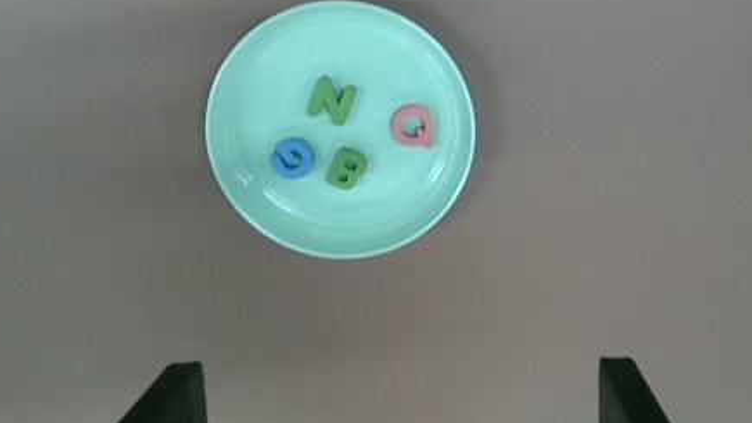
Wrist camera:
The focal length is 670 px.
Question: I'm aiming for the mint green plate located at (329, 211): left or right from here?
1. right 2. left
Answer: 2

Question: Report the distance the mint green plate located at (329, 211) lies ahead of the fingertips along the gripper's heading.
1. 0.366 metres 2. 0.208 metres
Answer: 1

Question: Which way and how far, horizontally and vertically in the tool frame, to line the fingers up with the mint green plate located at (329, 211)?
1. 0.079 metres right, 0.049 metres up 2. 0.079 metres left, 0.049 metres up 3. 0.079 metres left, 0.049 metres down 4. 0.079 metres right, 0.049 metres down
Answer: 3

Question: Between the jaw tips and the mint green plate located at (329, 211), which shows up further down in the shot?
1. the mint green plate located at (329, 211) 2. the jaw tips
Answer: 2

